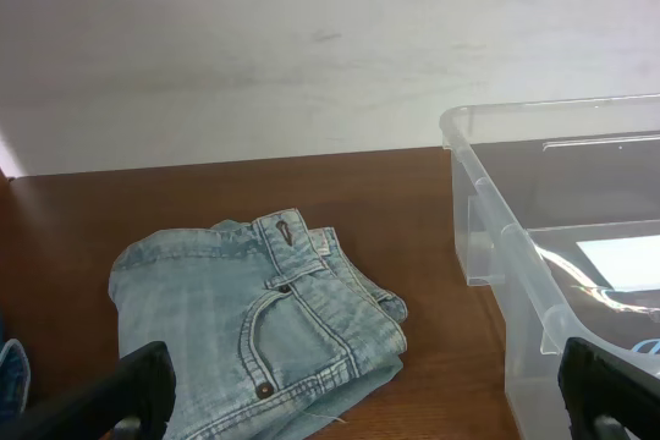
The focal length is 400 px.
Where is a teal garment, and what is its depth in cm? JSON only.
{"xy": [248, 292], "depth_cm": 31.6}
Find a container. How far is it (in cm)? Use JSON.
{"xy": [606, 183], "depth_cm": 38.0}
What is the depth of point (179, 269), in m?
0.325
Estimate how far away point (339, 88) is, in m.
0.571
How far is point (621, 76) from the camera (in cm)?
57.3
